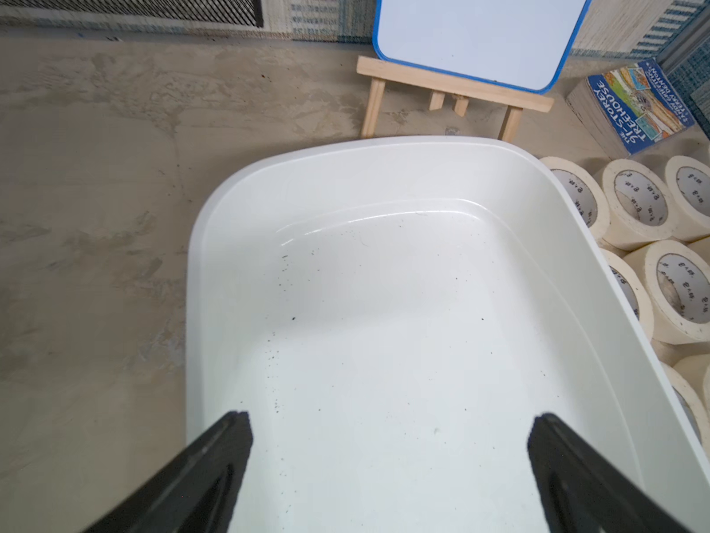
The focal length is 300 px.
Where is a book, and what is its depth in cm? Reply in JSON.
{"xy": [627, 104], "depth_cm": 47.9}
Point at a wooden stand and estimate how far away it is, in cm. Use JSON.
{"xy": [384, 71], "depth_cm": 29.5}
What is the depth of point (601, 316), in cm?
25.3
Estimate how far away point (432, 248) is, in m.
0.33
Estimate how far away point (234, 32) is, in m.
0.38
